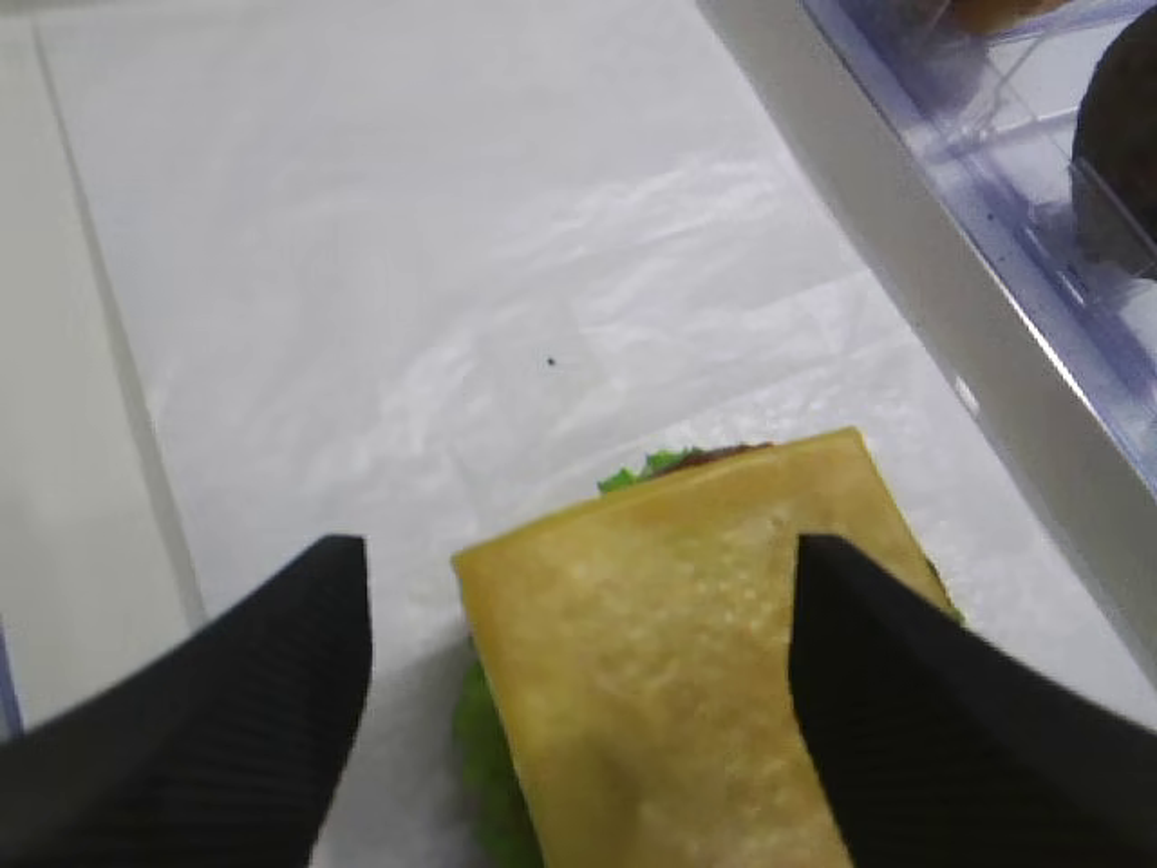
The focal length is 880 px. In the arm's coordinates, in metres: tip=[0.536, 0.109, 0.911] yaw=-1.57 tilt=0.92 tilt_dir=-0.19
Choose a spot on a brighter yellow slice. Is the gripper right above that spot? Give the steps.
Brighter yellow slice: pixel (633, 613)
Where the gripper would land: (531, 660)
Gap right in the picture: about 0.018 m
Gap up in the picture: about 0.008 m
Picture right, in the arm's axes = (cos(yaw), sin(yaw)) = (cos(-1.57), sin(-1.57)) = (0.001, -1.000)
Picture up, in the arm's axes = (-sin(yaw), cos(yaw)) = (1.000, 0.001)
Move = gap right * picture right + gap up * picture up = 0.018 * (0.001, -1.000) + 0.008 * (1.000, 0.001) = (0.008, -0.018) m
Target = tip + move = (0.536, 0.109) + (0.008, -0.018) = (0.544, 0.091) m
Length of the move = sqrt(0.008^2 + (-0.018)^2) = 0.01970 m
Lined up (within 0.02 m)? 0.01970 < 0.02, so yes
